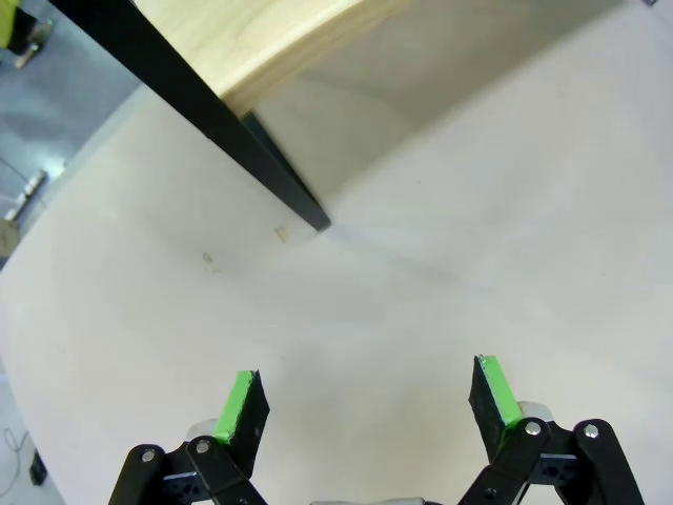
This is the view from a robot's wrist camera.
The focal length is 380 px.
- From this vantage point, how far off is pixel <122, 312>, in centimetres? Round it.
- Roughly 28 cm.
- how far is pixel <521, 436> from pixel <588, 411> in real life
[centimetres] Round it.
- Close to 18 cm.
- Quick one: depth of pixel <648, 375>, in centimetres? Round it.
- Roughly 20 cm from the viewpoint.
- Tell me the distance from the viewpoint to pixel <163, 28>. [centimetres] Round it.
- I'd say 11 cm.
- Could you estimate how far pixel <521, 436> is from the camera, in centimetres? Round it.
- Depth: 9 cm.
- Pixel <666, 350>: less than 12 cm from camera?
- No
